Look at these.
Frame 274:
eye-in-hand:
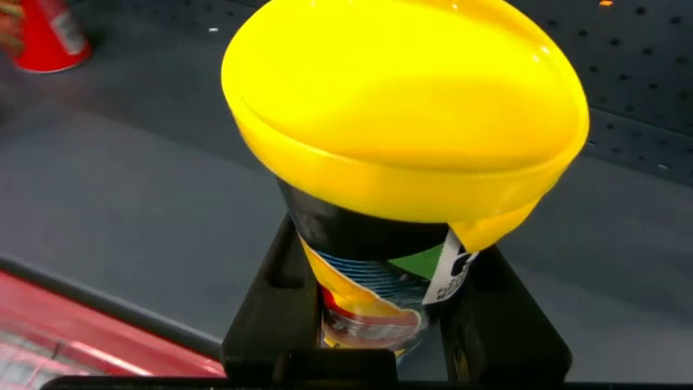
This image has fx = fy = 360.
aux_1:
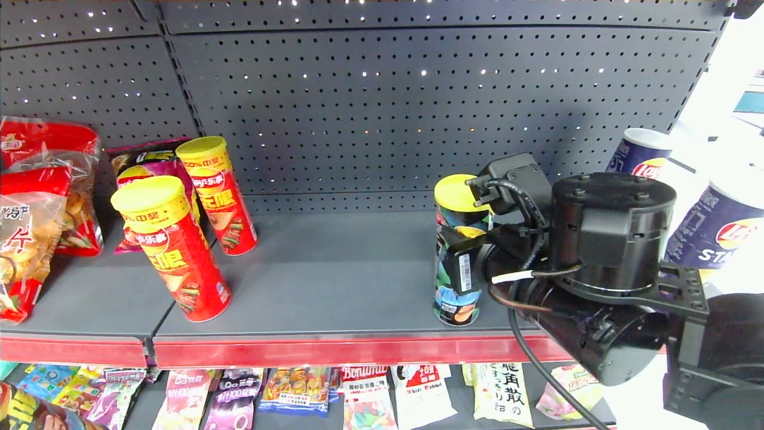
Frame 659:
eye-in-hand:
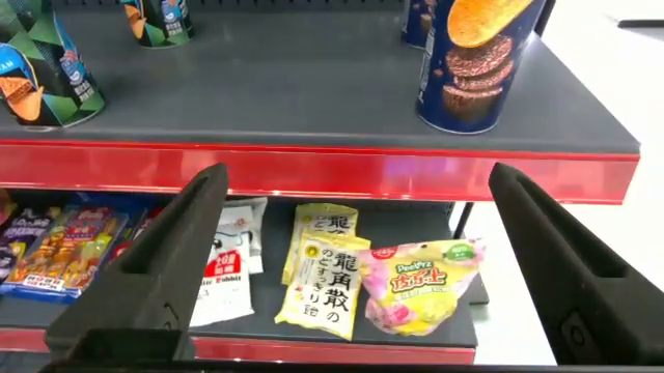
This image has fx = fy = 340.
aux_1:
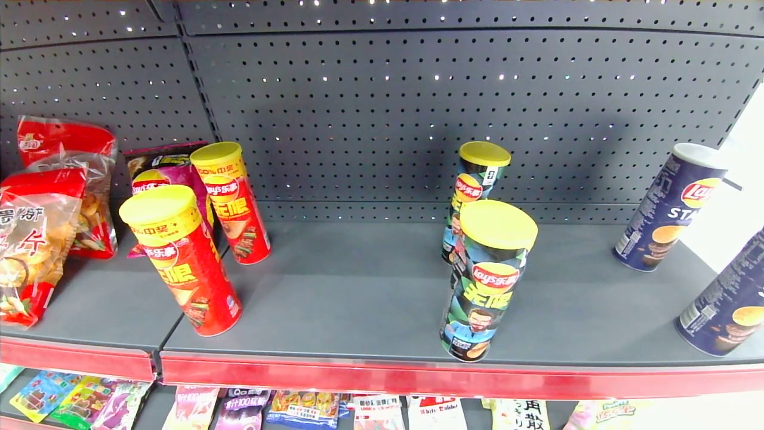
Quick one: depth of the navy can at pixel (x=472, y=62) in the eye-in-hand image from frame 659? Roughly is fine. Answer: 0.22 m
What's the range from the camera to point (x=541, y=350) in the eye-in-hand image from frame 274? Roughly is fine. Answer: 0.07 m
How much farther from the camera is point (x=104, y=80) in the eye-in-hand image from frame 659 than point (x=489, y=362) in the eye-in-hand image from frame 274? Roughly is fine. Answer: 0.27 m
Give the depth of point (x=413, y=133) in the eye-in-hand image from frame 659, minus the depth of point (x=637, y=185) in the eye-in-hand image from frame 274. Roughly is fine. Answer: -0.09 m
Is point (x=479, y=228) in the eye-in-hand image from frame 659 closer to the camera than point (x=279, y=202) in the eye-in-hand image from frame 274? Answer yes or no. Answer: no
